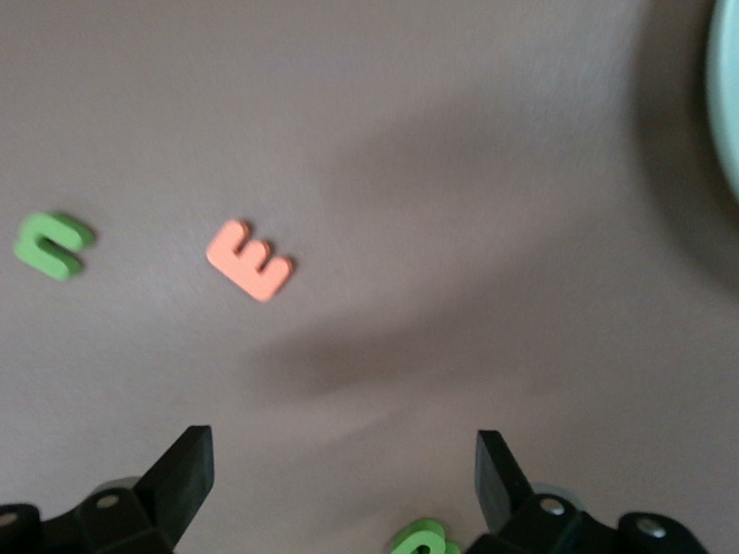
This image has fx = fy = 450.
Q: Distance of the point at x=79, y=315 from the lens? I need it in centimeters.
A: Maybe 19.7 centimeters.
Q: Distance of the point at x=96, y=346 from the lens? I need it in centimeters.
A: Maybe 19.9 centimeters.
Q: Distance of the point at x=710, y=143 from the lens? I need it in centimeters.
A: Maybe 17.5 centimeters.
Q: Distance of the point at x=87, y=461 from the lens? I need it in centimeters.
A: Maybe 20.9 centimeters.
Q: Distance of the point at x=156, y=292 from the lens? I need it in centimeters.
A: Maybe 19.4 centimeters.
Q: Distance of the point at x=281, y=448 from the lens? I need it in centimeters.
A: Maybe 20.4 centimeters.
